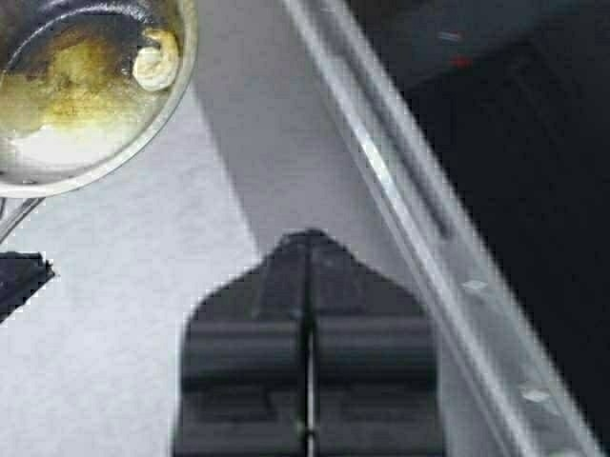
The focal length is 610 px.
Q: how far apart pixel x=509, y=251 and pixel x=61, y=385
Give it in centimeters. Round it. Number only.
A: 109
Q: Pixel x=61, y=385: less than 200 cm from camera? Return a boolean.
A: true
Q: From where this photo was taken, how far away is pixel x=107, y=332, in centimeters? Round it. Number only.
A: 126
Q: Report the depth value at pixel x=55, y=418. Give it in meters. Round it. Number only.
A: 1.23
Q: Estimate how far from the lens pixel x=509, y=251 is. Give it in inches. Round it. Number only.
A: 18
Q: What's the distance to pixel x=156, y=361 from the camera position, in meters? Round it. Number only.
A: 1.23
